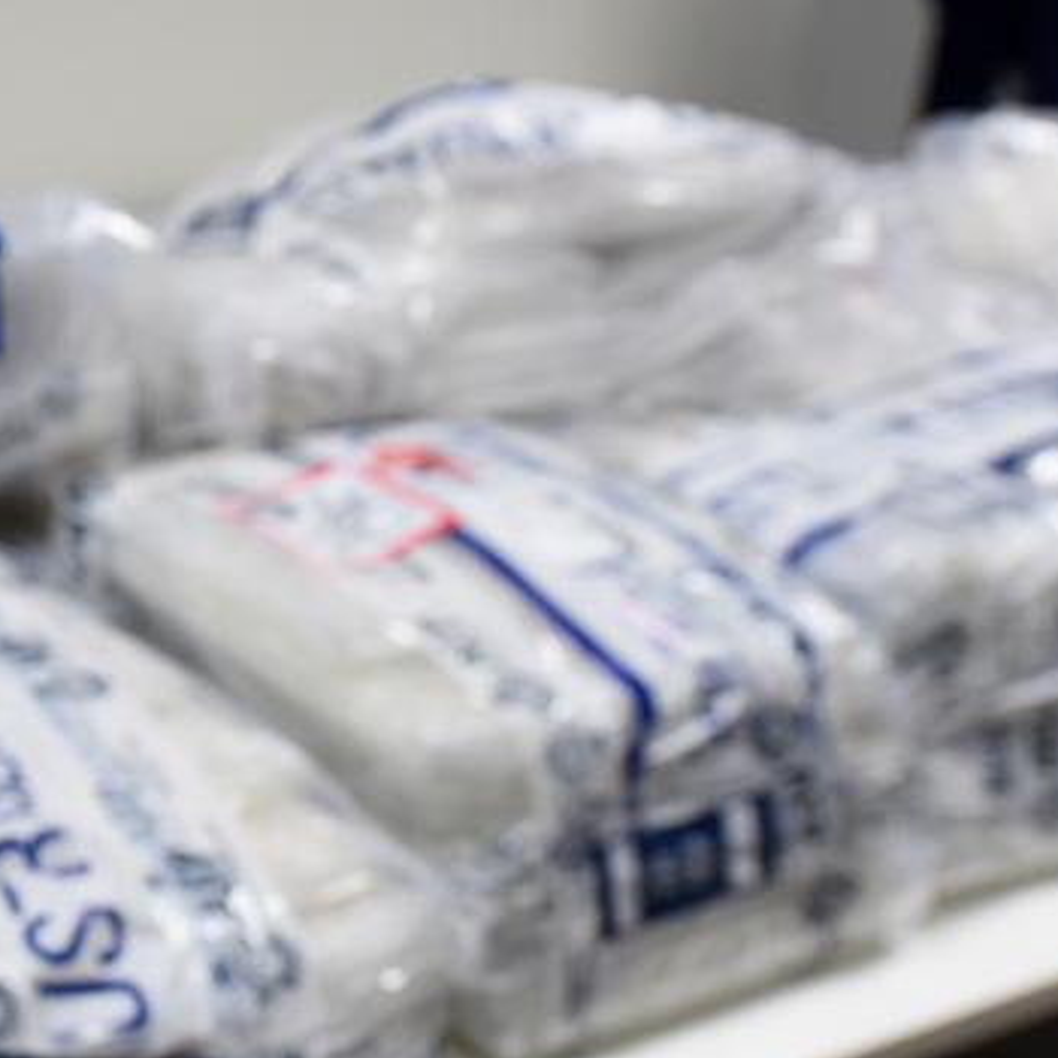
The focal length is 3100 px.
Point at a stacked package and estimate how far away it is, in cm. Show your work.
Position in the image: (539, 708)
Opposite edges: (158, 467), (884, 926)
Span in the image = sqrt((884 - 158)**2 + (926 - 467)**2) = 859 px
Real span ~ 32.6 cm
Distance = focal length * real span / span in the image = 3100 * 32.6 / 859 = 117.6 cm
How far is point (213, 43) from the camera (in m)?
1.599
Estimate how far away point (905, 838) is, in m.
1.214
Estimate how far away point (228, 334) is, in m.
1.358
